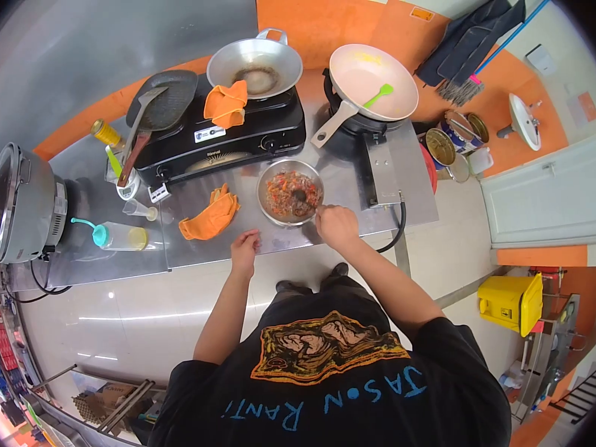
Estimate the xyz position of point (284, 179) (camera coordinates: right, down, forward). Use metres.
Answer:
(-0.042, -0.135, 0.708)

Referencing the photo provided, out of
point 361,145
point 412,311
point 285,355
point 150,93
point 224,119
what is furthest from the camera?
point 361,145

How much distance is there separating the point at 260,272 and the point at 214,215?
892mm

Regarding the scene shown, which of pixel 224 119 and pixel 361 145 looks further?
pixel 361 145

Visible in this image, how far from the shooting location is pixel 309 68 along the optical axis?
2.806ft

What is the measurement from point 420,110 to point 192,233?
184.0cm

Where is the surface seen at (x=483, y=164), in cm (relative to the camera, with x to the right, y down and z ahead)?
(185.2, -60.8, 168.5)

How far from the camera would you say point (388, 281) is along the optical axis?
0.43 m

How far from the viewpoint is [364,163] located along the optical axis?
0.81 m

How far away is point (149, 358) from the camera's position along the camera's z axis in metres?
1.56

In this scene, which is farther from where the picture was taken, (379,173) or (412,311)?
(379,173)

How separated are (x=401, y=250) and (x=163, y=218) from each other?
162.3 cm

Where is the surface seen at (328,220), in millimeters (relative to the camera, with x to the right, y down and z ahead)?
(67, -7, 495)

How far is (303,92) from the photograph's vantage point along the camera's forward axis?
898 millimetres

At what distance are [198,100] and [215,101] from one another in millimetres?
203

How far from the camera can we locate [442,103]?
1304 mm

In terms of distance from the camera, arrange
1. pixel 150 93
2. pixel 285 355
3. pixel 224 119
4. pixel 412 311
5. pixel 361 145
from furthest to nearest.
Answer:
pixel 361 145 → pixel 150 93 → pixel 224 119 → pixel 412 311 → pixel 285 355

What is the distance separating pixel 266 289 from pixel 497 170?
2455 millimetres

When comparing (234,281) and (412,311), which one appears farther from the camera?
(234,281)

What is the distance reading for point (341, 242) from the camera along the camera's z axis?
482mm

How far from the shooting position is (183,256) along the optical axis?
0.69 metres

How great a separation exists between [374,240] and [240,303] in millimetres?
1491

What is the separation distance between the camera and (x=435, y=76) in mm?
821
